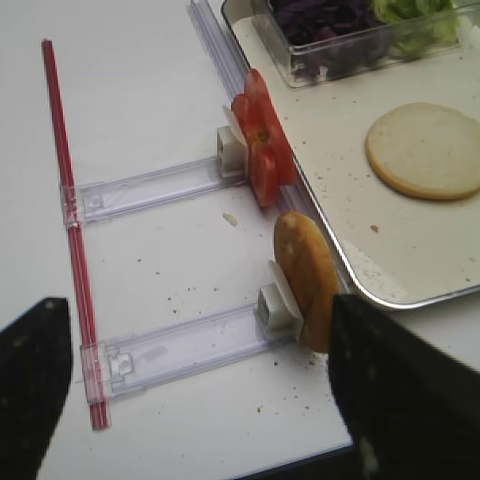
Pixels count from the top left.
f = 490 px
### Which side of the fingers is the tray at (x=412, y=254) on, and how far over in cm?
15.8 right

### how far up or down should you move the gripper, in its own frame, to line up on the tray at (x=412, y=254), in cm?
8.6 down

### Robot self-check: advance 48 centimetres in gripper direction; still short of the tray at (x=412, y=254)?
No.

